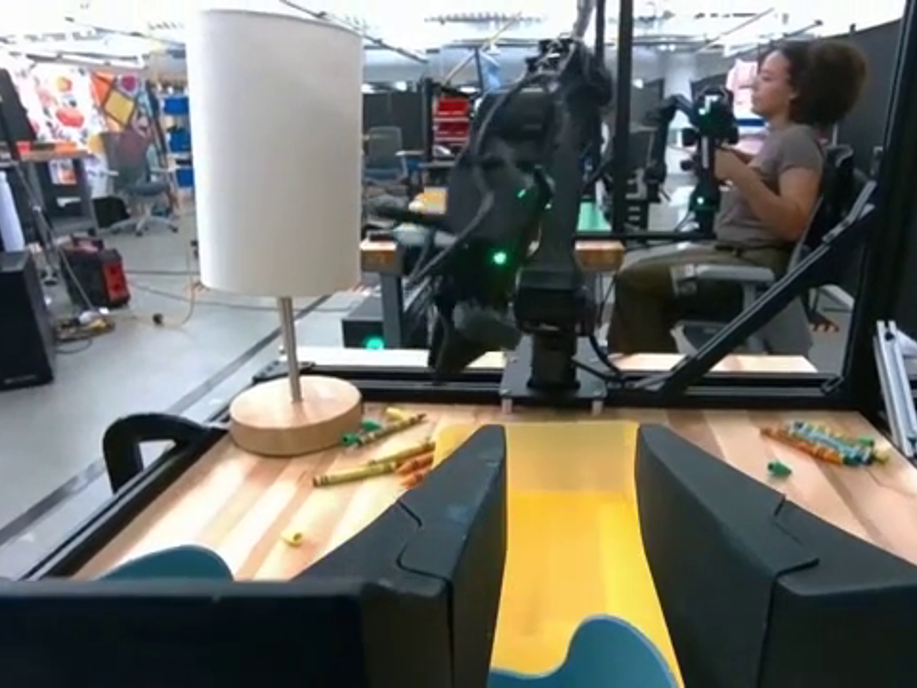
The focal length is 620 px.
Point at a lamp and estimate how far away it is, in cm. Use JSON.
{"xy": [277, 211], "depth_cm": 55.2}
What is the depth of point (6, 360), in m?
3.02
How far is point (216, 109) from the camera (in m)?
0.52
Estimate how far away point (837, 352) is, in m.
0.81
